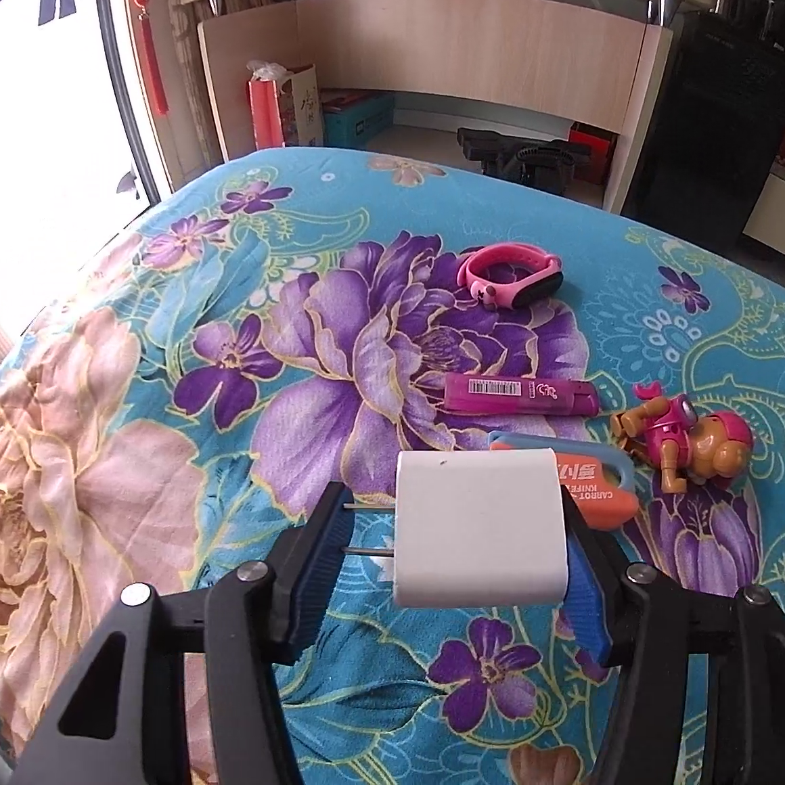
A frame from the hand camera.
- In terms of width, is the pink watch larger than 5 centimeters? Format: JSON
- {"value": true}
- i want the pink watch seen at (545,279) where the magenta highlighter seen at (469,395) is. how far left/right, up/down and forward/back in camera terms? Report lengths in centimetres. Use signs: + is left and up and forward. Format: JSON
- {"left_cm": 5.1, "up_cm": -7.1, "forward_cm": -4.3}
